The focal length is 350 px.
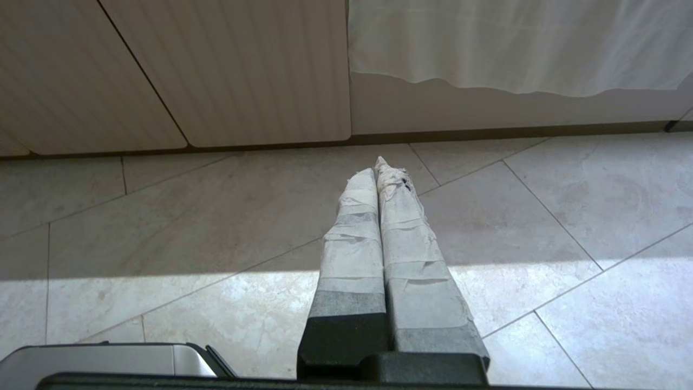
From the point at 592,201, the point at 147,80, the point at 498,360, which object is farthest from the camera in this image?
the point at 592,201

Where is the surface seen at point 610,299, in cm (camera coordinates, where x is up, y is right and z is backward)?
(-21.1, 53.6, -71.0)

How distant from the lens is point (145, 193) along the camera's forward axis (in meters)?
0.907

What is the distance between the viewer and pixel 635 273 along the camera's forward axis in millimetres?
739

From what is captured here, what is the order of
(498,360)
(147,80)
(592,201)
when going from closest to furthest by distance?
(498,360)
(147,80)
(592,201)

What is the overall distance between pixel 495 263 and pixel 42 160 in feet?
4.086

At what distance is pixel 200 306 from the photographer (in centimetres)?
73.1

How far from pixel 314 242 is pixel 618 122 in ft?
2.775

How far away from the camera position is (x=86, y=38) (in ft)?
2.127

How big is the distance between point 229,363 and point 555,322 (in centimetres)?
64.5

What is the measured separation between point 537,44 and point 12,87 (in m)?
1.095

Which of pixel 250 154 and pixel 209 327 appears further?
pixel 250 154

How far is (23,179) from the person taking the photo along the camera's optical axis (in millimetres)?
952

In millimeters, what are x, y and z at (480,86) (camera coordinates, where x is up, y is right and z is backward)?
(239, 283, -755)

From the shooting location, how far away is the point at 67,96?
2.512ft

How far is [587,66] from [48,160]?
1.393 meters

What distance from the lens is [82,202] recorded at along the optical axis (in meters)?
0.900

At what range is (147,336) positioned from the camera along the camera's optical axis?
0.706 m

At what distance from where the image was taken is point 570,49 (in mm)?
687

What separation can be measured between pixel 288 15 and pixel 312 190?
406 mm

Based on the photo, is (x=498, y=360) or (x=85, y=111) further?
(x=85, y=111)

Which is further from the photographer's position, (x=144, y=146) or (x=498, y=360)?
(x=144, y=146)

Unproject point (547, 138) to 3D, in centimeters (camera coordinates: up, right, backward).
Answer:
(15.8, 53.2, -93.7)
